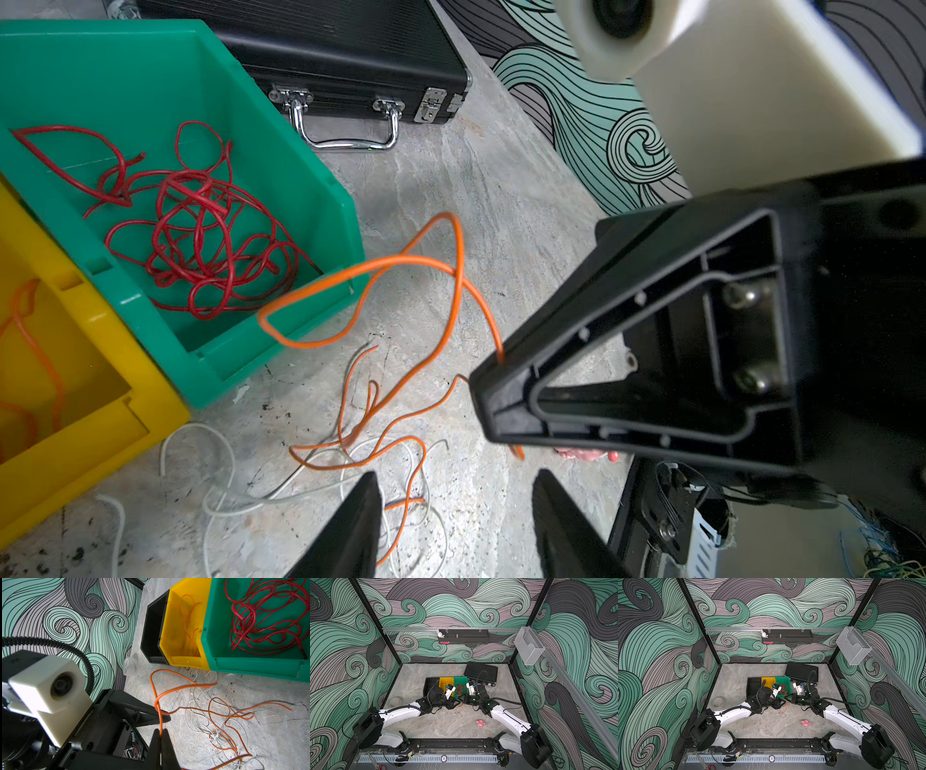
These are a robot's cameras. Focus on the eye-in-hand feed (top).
Operator: How far forward, along the gripper's axis, is the green bin at pixel (125,65) from the tips of the jaws? Give it in centimeters.
Robot: 15.8 cm
Operator: Is the green bin at pixel (125,65) on the left or right of the gripper as seen in the photo?
Robot: left
